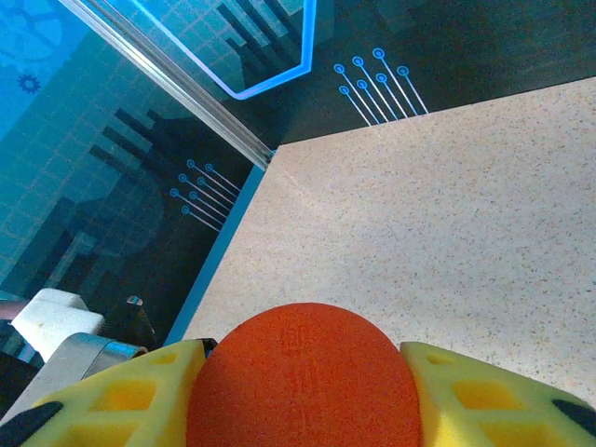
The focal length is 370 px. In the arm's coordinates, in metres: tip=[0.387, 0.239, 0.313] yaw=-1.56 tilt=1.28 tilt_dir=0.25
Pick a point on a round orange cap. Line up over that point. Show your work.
Round orange cap: at (302, 383)
Going straight down, the gripper lands at: (304, 362)
Gap right in the image ≈ 0.013 m
Gap up in the image ≈ -0.012 m
Image right, in the arm's axes = (cos(yaw), sin(yaw)) = (cos(-1.56), sin(-1.56)) = (0.011, -1.000)
Image up, in the arm's axes = (-sin(yaw), cos(yaw)) = (1.000, 0.011)
Move = gap right × image right + gap up × image up = 0.013 × (0.011, -1.000) + (-0.012) × (1.000, 0.011) = (-0.012, -0.013) m
Goal = tip + move = (0.387, 0.239) + (-0.012, -0.013) = (0.375, 0.226) m
Length of the move = √((-0.012)² + (-0.013)²) = 0.018 m
Lined up already (within 0.02 m)? 0.018 < 0.02, so yes
